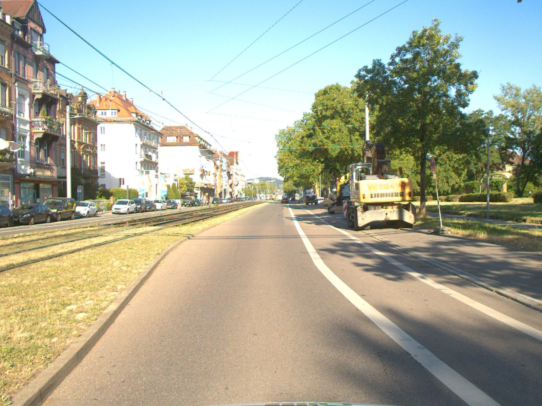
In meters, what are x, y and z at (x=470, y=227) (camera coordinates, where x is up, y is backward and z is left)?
(-0.91, -20.98, -7.69)

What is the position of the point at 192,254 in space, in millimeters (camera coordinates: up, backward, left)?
(-1394, -15549, 2232)

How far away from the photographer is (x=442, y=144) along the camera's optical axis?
97.2 ft

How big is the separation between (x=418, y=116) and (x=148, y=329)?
24881 millimetres

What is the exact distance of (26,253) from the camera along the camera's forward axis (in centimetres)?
1469

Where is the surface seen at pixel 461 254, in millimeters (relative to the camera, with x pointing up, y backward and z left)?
(-1351, -14839, -5198)

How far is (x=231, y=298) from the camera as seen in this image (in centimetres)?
862

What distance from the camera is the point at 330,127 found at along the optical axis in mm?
57514

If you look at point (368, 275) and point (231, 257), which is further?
point (231, 257)

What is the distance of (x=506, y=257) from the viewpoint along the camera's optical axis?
44.7ft

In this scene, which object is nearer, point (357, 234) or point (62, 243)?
point (62, 243)

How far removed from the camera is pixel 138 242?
698 inches

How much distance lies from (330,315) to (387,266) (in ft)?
19.5

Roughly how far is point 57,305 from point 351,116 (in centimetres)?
5286

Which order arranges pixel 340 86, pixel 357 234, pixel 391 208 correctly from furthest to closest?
pixel 340 86
pixel 391 208
pixel 357 234

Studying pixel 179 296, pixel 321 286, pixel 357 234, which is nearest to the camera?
pixel 179 296

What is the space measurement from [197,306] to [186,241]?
1241 centimetres

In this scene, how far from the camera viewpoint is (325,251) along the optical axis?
652 inches

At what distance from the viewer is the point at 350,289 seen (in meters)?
9.63

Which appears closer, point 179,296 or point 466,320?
point 466,320

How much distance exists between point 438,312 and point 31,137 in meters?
50.2

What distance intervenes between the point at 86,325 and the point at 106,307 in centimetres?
101

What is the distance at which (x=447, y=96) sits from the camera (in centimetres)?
2862
